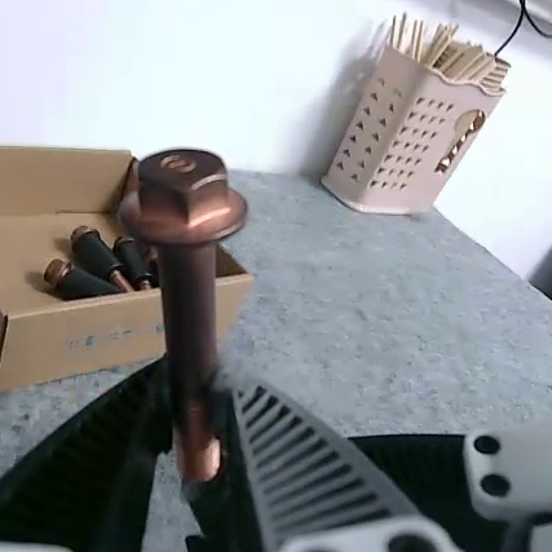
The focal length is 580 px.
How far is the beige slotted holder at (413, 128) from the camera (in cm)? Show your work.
Physical size ≈ 15.2 cm
Edge pixels: (377, 212), (440, 76)
Size in the image = √((440 - 377)² + (212 - 76)²) = 150 px
Depth = focal length × physical size / size in the image = 580 × 15.2 / 150 = 58.8 cm
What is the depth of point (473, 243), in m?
0.684
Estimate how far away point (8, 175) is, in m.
0.377
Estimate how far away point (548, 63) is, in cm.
73.8
